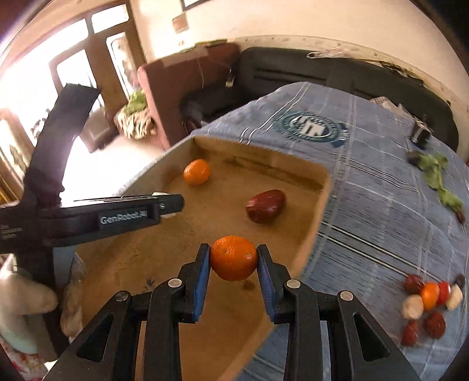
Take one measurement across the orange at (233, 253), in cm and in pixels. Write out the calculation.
Physical span: about 2.8 cm
Edges: (233, 235), (233, 280)
Span in the image = 280 - 235 = 45 px
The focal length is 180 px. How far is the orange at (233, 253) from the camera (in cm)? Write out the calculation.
Distance = focal length * physical span / span in the image = 180 * 2.8 / 45 = 11.2 cm
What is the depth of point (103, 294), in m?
0.147
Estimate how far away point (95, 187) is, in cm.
160.2
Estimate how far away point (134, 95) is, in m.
1.755
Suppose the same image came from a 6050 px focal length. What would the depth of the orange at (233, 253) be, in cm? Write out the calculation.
Distance = focal length * physical span / span in the image = 6050 * 2.8 / 45 = 376.4 cm
